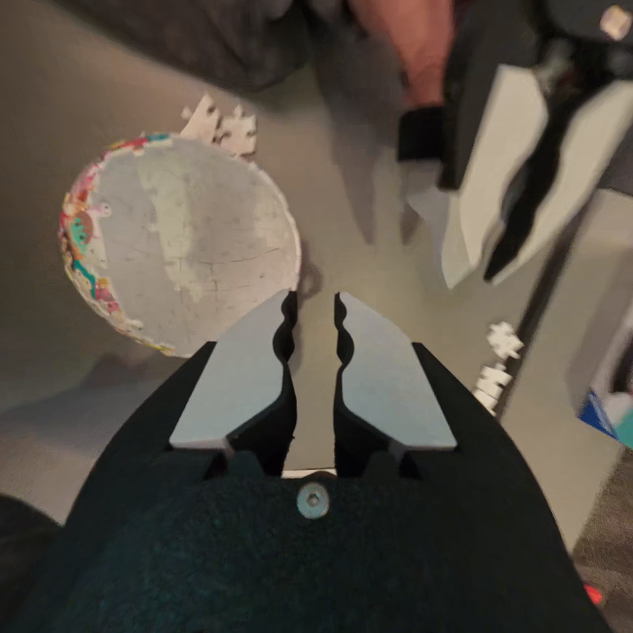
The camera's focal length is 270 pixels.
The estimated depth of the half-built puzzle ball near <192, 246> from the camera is 135 mm.
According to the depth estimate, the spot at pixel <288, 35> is 185 mm from the camera.
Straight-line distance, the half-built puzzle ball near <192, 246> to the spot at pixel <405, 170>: 196 mm.
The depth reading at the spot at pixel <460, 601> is 39 mm.
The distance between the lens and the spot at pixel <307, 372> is 266 mm.
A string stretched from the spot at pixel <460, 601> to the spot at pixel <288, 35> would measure 282 mm.
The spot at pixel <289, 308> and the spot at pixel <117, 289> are 77 mm apart.
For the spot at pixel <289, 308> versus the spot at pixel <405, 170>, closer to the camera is the spot at pixel <289, 308>.
